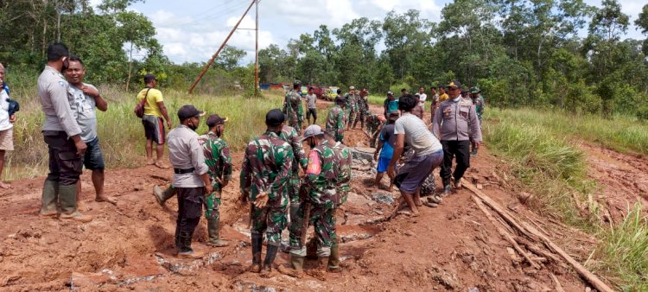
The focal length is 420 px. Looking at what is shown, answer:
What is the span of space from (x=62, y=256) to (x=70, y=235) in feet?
0.92

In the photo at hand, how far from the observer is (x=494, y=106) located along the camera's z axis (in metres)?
22.7

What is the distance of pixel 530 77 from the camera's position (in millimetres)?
28016

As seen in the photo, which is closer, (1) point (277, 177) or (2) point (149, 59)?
(1) point (277, 177)

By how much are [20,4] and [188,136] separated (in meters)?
20.6

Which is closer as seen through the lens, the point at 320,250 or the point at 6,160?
the point at 320,250

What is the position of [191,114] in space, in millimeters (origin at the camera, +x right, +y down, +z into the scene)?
(-1334, -317, 4191)

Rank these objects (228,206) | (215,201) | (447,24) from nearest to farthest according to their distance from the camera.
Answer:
1. (215,201)
2. (228,206)
3. (447,24)

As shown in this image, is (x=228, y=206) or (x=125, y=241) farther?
(x=228, y=206)

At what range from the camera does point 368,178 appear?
8617 mm

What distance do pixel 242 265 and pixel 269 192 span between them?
3.83 feet

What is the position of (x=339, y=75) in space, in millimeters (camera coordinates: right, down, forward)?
(1784, -7861, 46500)

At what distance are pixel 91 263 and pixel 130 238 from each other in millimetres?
567

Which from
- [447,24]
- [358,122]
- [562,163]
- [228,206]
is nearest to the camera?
[228,206]

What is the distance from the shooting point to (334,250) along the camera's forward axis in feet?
14.8

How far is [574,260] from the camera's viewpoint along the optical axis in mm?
4992

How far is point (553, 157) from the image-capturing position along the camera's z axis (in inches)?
367

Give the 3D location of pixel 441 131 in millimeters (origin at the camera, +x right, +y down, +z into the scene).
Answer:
(1796, -219, 6391)

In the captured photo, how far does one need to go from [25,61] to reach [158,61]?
6.01 metres

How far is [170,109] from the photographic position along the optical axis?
419 inches

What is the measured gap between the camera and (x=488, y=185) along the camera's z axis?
7.55 meters

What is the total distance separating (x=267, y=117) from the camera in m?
3.96

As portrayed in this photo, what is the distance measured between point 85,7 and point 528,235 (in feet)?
72.0
